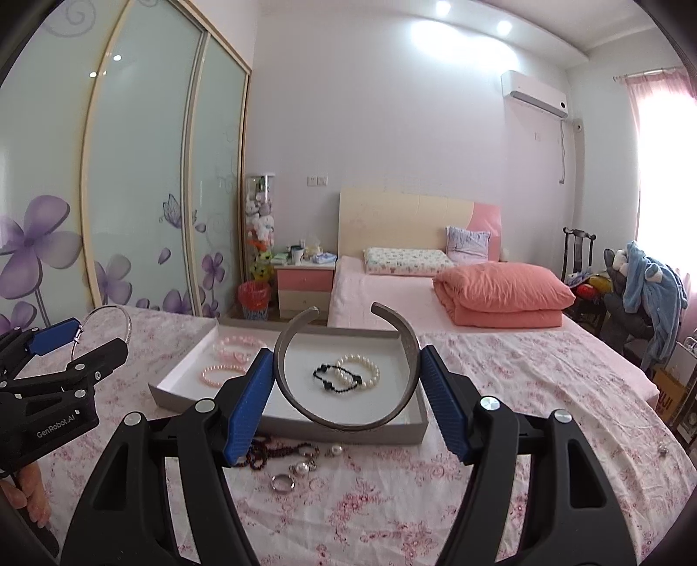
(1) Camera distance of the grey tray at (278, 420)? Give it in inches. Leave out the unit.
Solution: 9.2
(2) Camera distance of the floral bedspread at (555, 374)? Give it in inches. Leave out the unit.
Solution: 13.1
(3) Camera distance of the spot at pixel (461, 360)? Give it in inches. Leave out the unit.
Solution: 15.7
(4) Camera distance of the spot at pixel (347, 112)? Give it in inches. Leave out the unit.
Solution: 78.5
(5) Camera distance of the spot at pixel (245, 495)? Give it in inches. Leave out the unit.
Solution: 6.7
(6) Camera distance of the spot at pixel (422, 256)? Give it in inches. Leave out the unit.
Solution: 79.4
